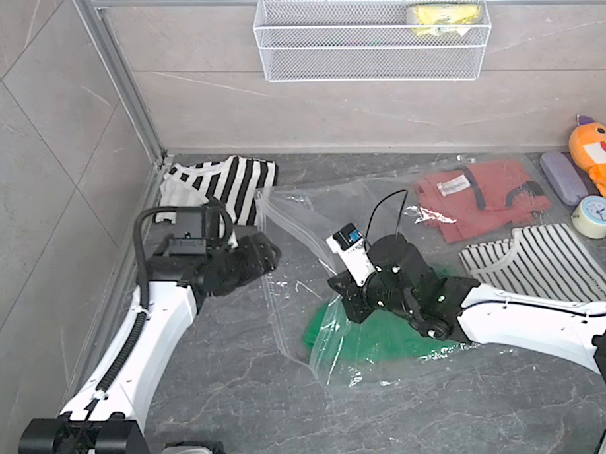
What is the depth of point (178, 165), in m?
1.187
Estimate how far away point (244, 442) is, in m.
0.803
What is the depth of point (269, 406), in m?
0.838
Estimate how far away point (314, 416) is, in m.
0.831
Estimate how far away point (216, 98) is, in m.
1.148
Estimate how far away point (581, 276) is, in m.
0.995
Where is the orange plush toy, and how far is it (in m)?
(595, 150), 1.129 m
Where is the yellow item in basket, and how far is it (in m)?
(430, 17), 0.856 m
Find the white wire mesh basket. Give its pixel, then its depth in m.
(410, 34), 0.908 m
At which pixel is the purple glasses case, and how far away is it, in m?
(559, 170), 1.157 m
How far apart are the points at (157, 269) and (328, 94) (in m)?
0.663
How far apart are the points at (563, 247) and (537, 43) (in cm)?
44.4
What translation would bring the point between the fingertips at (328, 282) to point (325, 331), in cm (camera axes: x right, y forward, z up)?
-0.4, -0.3, -8.4
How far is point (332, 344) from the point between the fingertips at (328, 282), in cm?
10.3
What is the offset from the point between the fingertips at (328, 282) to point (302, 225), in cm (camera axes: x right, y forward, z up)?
-5.3, 5.5, 9.6
